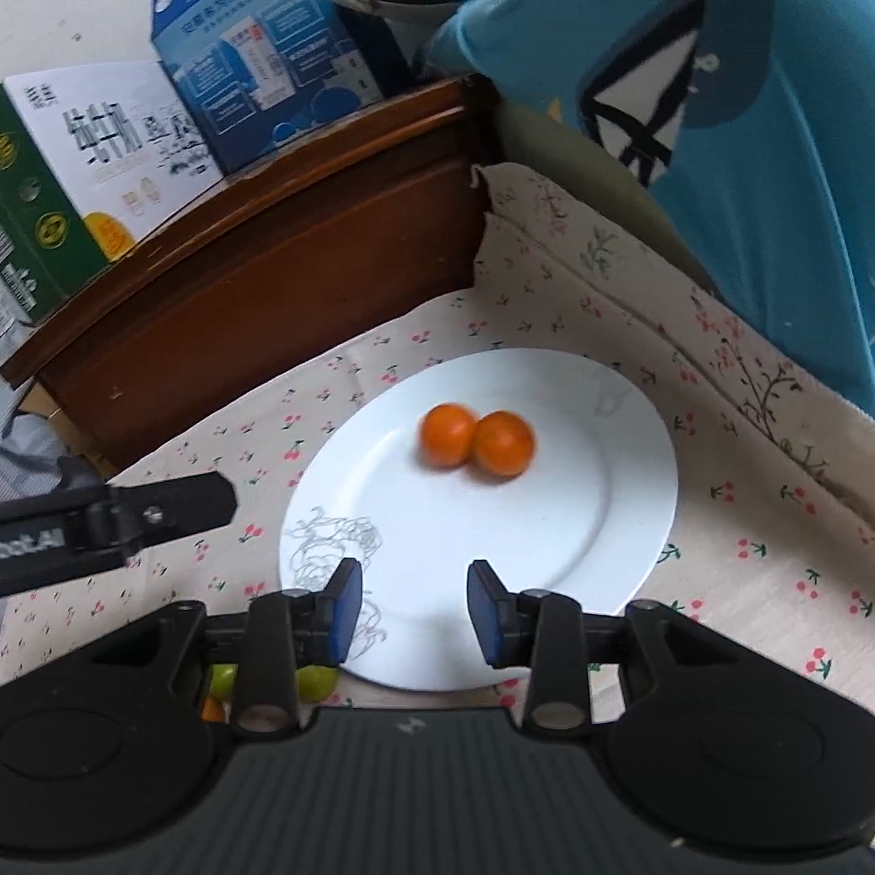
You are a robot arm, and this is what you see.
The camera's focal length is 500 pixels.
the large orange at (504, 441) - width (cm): 3
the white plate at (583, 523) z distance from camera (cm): 21
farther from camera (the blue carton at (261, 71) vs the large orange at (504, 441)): blue carton
